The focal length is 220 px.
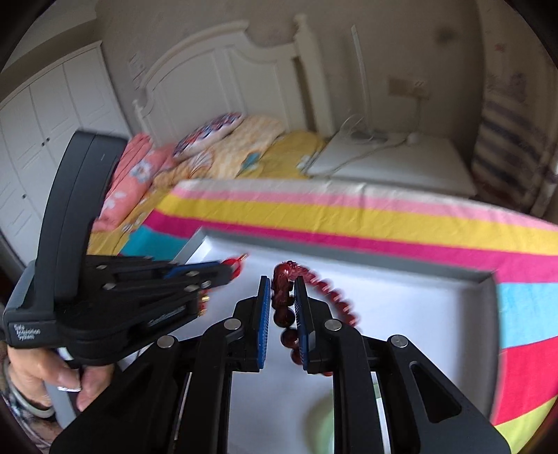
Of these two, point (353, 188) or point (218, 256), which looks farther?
point (353, 188)

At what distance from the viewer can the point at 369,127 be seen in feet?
2.451

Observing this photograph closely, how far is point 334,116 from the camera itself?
810mm

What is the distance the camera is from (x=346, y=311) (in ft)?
0.468

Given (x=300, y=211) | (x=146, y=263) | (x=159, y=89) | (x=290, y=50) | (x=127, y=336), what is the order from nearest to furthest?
1. (x=127, y=336)
2. (x=146, y=263)
3. (x=300, y=211)
4. (x=290, y=50)
5. (x=159, y=89)

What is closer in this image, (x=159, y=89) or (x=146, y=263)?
(x=146, y=263)

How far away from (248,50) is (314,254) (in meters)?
0.996

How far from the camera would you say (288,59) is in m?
0.682

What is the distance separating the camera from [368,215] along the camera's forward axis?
22.2 cm

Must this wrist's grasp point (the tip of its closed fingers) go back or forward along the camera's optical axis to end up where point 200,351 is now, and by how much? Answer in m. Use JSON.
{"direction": "back", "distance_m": 0.070}

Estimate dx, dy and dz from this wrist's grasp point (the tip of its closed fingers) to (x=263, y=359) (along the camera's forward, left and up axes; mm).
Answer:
(-61, 7, -10)

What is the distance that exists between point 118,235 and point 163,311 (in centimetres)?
87.4

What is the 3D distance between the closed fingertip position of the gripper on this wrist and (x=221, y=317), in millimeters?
76

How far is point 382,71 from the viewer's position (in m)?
0.584

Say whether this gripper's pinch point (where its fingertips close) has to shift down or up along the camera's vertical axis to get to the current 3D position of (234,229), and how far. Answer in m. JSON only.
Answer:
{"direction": "up", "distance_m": 0.038}

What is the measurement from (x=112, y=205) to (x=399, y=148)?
1.156 metres

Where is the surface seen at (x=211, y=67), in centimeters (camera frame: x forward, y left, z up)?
(82.6, 35.2, 83.6)

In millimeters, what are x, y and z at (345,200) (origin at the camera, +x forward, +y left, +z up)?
(249, -78, 37)

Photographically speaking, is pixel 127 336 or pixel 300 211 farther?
pixel 300 211

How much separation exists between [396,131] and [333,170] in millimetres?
429

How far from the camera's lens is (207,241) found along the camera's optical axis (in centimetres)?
23.2

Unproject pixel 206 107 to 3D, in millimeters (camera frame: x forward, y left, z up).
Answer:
(1029, 423, 703)

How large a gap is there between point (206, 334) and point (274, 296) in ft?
0.164

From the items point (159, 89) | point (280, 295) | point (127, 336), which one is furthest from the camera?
point (159, 89)

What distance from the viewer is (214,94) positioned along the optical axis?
943 mm

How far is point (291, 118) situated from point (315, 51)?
345mm

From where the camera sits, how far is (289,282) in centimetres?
12.0
